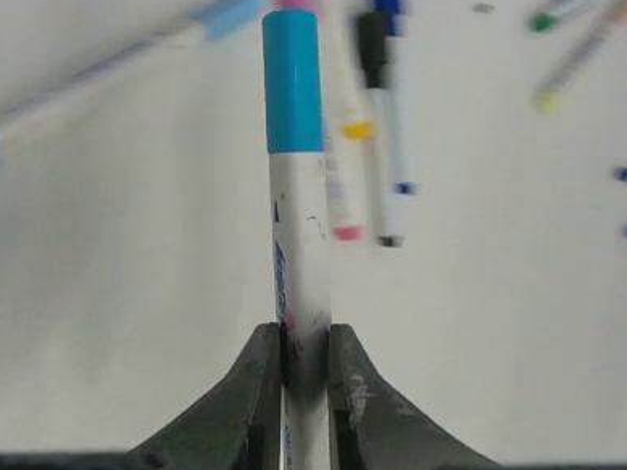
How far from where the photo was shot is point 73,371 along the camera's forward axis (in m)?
0.212

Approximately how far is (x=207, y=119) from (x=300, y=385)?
0.434ft

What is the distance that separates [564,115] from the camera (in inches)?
14.84

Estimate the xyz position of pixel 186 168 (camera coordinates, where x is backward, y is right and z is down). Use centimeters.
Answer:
(-23.6, -4.8, -2.5)

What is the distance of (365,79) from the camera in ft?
0.929

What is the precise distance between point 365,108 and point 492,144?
0.092m

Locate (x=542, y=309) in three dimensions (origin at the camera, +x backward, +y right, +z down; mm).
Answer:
(-363, 133, 44)

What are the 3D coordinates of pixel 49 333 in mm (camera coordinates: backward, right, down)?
(-207, -88, 33)

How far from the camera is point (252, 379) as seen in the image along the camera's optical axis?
107 millimetres

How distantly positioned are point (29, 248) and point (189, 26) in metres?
0.096

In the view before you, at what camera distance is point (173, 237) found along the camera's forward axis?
23.3 cm

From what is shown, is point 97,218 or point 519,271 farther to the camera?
point 519,271

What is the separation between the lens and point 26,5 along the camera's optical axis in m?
0.205

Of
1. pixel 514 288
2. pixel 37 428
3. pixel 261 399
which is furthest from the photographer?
pixel 514 288

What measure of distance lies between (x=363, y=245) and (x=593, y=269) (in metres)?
0.189

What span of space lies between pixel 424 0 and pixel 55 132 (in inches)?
7.48

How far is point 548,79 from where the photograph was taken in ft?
1.207

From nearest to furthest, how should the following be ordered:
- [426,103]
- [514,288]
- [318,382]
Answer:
1. [318,382]
2. [426,103]
3. [514,288]

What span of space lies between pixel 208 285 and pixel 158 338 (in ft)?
0.090

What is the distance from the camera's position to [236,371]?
0.112 meters

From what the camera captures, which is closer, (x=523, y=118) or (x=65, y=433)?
(x=65, y=433)

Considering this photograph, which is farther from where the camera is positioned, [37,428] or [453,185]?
[453,185]

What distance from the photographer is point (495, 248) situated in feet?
1.111
